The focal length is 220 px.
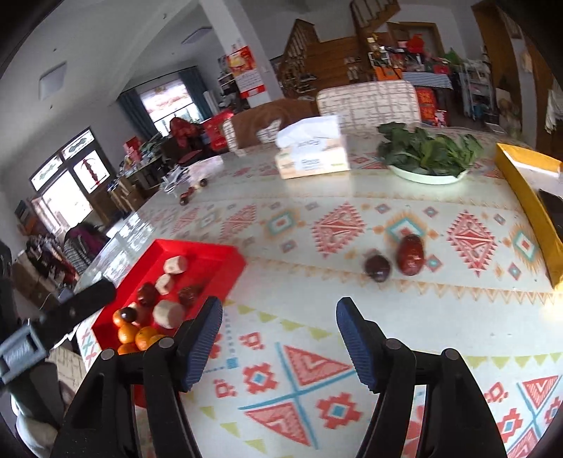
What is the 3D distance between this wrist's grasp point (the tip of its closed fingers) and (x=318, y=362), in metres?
0.084

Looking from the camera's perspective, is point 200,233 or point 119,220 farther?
point 119,220

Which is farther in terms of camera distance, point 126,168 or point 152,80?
point 152,80

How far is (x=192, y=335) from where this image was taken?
0.258ft

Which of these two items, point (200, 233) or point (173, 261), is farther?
point (200, 233)

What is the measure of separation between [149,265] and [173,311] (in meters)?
0.196

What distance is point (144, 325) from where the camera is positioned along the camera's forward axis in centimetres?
26.9

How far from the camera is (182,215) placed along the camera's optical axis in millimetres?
517

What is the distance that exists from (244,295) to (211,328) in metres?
0.161

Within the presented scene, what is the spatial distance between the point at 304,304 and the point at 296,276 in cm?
4.0

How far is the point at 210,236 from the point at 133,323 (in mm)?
207

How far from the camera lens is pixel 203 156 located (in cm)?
330.1

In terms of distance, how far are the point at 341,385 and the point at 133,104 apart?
21.265ft

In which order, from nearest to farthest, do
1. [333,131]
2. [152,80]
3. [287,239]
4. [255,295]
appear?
[255,295], [287,239], [333,131], [152,80]

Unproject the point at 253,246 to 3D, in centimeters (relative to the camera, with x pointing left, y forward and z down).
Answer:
(3.6, 31.6, 0.5)

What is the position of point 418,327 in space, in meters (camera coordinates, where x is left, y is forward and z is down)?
(-0.124, 0.151, 0.074)

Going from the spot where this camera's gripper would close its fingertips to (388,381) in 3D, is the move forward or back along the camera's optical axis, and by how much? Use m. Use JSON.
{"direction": "back", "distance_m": 0.077}

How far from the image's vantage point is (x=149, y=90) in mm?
4065

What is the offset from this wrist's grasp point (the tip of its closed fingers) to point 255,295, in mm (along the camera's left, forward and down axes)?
(28, 119, 25)

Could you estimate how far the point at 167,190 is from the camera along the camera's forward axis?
2.554 feet

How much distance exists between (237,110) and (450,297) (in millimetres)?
3093

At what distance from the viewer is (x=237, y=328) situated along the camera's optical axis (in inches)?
8.76

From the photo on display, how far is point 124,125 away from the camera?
12.431ft

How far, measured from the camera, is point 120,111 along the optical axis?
356.1cm

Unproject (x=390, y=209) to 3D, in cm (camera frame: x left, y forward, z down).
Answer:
(-15.6, 26.8, -4.7)

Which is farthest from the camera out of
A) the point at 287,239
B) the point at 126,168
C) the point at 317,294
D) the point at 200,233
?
the point at 126,168

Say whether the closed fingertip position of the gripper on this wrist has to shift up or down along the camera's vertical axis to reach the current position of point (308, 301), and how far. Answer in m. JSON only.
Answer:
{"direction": "down", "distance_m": 0.023}
